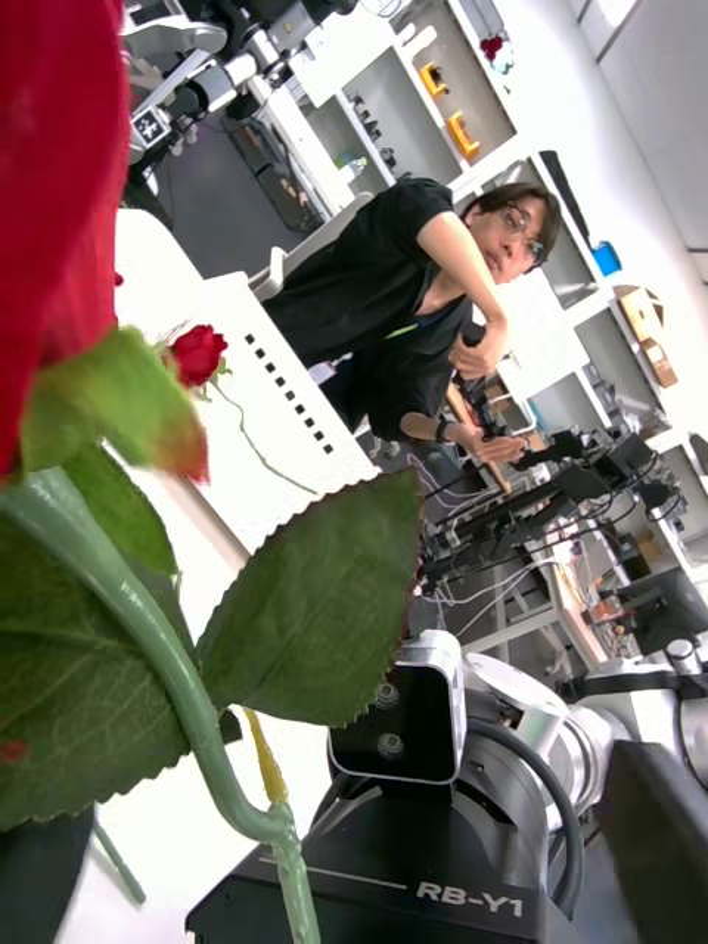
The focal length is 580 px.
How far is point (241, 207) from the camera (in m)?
4.09
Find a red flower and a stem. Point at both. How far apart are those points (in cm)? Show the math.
Red flower: pixel (198, 356), depth: about 71.5 cm
Stem: pixel (242, 424), depth: about 84.3 cm
Offset across the image: about 8.0 cm
Depth offset = 84.3 - 71.5 = 12.8 cm
Distance = sqrt(offset across the image^2 + depth offset^2) = sqrt(8.0^2 + 12.8^2) = 15.1 cm
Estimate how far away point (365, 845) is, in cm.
18.5
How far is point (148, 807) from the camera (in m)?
0.43
